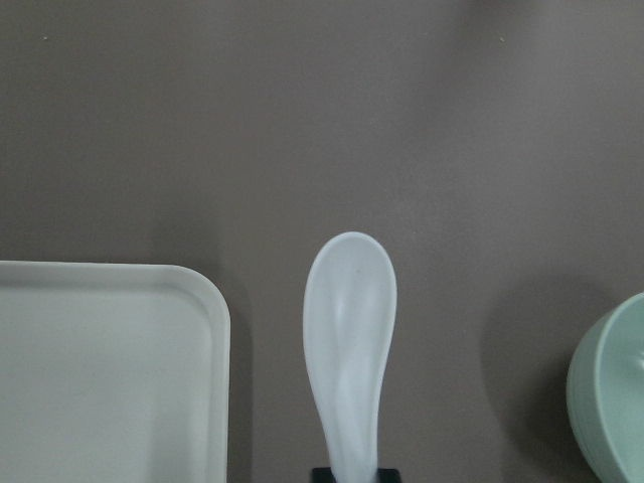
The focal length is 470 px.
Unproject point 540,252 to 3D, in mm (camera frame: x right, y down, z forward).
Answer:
(154, 5, 330)

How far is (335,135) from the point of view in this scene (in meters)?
0.33

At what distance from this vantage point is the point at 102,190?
0.28 meters

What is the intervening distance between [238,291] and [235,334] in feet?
0.08

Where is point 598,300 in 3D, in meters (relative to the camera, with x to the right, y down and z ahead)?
(0.192, 0.039, 0.325)

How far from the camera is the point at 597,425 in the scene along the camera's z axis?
23.5 centimetres

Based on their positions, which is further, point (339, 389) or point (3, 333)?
point (3, 333)

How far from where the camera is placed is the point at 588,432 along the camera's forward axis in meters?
0.24

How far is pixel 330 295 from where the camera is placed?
0.19m

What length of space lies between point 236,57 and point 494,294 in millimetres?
244

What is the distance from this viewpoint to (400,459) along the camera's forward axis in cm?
25.9

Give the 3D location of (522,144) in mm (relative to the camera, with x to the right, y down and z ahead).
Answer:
(156, -78, 364)

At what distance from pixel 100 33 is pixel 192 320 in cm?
21.2

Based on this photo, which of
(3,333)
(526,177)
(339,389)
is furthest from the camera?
(526,177)

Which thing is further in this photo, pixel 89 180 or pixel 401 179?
pixel 401 179

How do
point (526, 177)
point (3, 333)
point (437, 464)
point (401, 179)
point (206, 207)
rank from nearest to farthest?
point (3, 333) < point (437, 464) < point (206, 207) < point (401, 179) < point (526, 177)

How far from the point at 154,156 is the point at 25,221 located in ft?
0.27

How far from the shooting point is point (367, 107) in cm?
34.5

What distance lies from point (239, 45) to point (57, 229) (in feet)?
0.59

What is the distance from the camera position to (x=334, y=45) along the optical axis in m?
0.36

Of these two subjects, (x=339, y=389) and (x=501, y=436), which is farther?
(x=501, y=436)

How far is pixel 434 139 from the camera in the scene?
0.35 m

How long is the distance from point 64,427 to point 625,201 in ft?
1.34
